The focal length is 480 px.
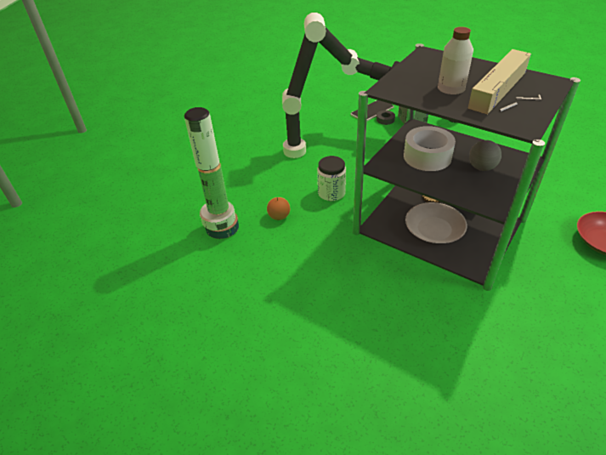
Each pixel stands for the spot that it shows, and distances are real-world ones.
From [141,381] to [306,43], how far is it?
2.914 feet

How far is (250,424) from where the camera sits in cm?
85.9

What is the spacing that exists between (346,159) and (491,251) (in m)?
0.51

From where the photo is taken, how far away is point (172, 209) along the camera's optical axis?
51.38 inches

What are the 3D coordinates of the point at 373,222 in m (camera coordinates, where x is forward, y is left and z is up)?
(1.226, -0.182, 0.013)

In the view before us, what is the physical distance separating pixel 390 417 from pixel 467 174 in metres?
0.54

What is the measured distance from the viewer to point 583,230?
1.16 meters

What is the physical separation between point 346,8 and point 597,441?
2126mm

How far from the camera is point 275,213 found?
1221mm

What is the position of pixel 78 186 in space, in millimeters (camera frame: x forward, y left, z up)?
(1397, 650, 118)

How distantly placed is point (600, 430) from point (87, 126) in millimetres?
1652

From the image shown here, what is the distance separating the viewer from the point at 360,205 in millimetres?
1139

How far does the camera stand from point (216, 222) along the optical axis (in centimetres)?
116.2

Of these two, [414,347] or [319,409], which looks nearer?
[319,409]

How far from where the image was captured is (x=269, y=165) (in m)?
1.44

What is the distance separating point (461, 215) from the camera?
1.19 m

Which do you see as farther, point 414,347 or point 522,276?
point 522,276

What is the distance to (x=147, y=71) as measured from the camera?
1935 mm

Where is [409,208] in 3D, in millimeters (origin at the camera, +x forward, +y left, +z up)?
(1258, -281, 49)

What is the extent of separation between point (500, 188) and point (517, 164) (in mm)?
103

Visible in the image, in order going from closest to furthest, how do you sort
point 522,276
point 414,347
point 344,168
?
point 414,347
point 522,276
point 344,168

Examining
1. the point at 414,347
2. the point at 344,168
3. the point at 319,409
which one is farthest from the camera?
the point at 344,168
